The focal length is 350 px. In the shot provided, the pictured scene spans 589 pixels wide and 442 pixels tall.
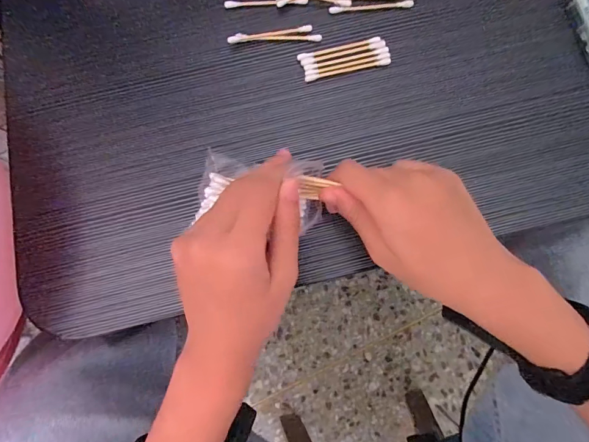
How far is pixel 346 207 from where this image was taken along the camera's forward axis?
22.7cm

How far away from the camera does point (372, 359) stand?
28.04 inches

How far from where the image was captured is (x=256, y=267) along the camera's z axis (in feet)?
0.62

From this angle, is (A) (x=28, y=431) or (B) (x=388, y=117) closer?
(A) (x=28, y=431)

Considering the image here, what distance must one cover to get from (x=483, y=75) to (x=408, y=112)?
7.0 centimetres

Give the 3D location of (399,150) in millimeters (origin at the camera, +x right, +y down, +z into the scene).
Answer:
(107, -72, 358)

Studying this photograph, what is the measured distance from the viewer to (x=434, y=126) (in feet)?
1.12

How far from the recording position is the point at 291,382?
27.81 inches

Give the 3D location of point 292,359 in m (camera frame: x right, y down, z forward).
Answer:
(-0.003, 0.273, 0.714)

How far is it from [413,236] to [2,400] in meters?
0.31

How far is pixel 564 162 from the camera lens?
292 millimetres

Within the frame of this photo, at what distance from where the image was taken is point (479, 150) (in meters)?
0.33

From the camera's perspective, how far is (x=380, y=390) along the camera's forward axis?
2.307 feet

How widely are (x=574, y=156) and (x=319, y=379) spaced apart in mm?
580

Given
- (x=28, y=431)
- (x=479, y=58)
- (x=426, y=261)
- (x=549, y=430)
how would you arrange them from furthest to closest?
(x=479, y=58) > (x=549, y=430) > (x=28, y=431) > (x=426, y=261)

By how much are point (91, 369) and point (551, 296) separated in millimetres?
332

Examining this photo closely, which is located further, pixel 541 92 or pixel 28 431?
pixel 541 92

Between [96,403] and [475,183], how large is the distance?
36.8cm

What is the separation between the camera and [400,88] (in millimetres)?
341

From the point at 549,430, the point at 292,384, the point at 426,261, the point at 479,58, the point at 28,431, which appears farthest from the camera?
the point at 292,384

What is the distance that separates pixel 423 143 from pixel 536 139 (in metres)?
0.09

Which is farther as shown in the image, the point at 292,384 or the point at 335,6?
the point at 292,384

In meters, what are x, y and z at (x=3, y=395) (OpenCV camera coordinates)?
(-0.213, 0.127, 0.263)
